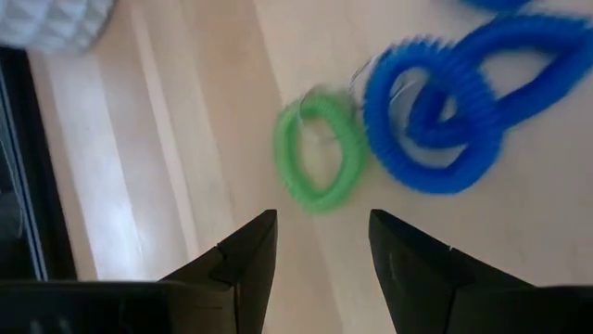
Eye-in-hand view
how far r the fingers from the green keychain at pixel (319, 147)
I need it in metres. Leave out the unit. 0.050
